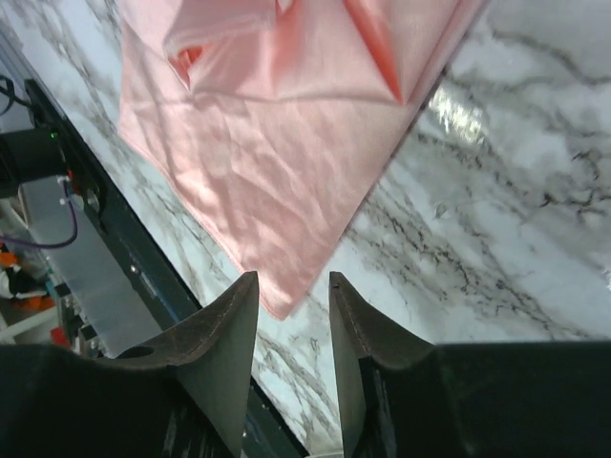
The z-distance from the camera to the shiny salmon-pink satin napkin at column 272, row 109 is twenty-two centimetres.
